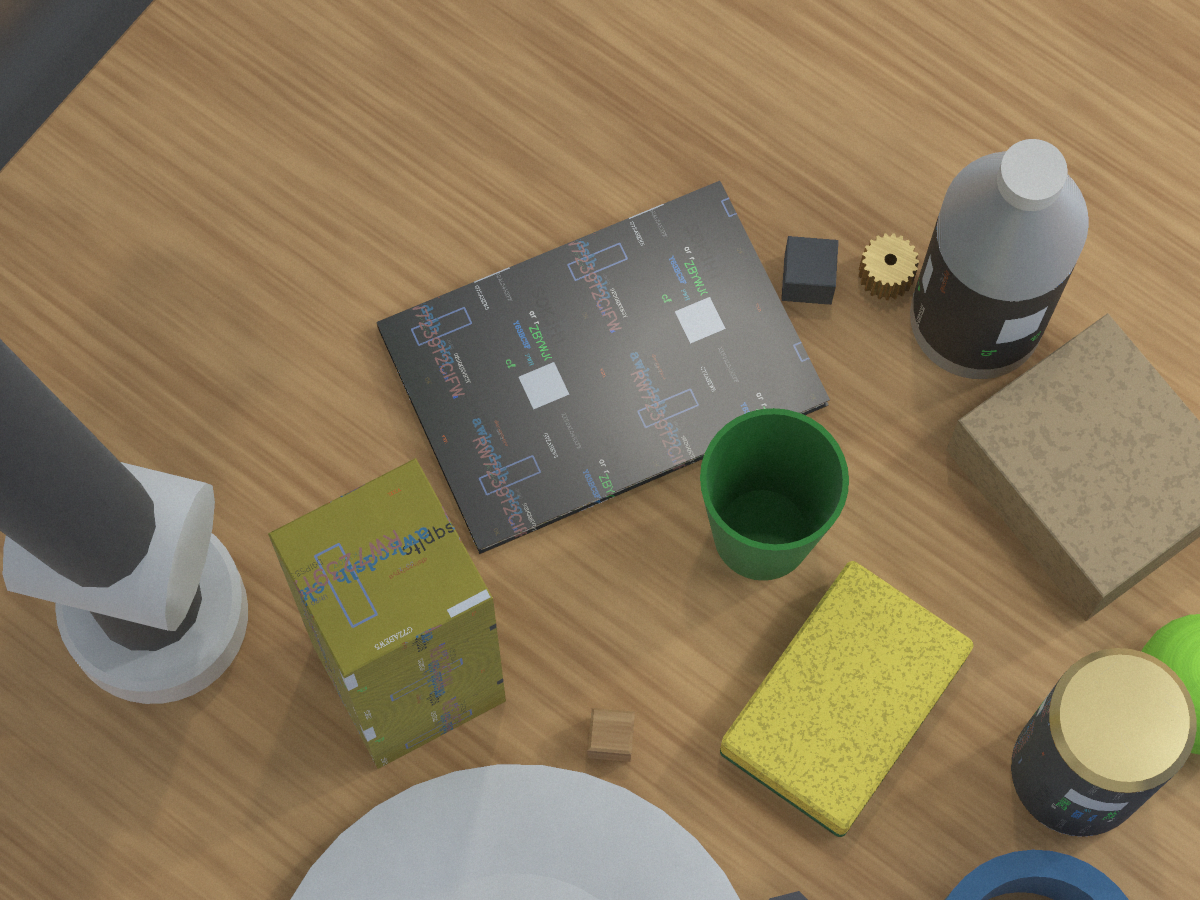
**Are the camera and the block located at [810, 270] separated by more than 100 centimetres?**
Yes

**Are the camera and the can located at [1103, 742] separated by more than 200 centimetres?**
No

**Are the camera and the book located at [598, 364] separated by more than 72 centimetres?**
Yes

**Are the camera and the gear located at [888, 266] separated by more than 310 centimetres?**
No

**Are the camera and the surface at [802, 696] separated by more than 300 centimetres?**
No

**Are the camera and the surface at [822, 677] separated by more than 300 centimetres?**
No

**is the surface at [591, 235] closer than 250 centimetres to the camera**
Yes

